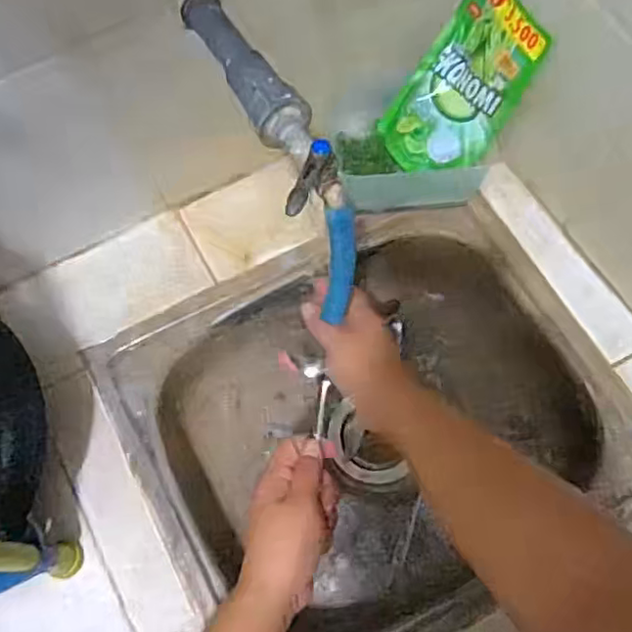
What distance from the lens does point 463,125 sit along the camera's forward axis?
0.607 m

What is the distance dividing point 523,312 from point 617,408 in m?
0.131

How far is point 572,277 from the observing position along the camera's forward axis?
2.052ft

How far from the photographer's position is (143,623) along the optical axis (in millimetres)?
525

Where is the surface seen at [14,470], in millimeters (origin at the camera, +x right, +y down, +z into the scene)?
(-232, 119, 490)

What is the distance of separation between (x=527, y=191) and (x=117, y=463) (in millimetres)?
489

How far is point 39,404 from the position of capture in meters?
0.508

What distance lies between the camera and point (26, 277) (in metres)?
0.637

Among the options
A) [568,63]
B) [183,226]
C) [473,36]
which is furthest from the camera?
[183,226]

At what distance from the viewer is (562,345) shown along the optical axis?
604 millimetres

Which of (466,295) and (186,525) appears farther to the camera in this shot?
(466,295)

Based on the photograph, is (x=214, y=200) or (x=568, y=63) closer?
(x=568, y=63)

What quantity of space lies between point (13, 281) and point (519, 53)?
514mm

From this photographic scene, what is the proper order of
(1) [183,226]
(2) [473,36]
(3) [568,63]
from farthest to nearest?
(1) [183,226], (2) [473,36], (3) [568,63]

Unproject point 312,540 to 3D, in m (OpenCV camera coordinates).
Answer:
(-0.002, 0.161, 0.437)

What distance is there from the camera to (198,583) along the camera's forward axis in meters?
0.533

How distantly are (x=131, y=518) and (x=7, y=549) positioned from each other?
104mm

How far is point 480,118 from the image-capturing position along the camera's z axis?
0.598 metres

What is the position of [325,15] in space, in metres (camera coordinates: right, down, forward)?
(0.009, -0.257, 0.549)

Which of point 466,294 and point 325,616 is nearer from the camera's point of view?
point 325,616

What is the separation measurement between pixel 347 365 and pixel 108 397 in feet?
0.806

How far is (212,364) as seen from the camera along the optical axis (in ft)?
2.318

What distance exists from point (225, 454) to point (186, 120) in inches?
14.11
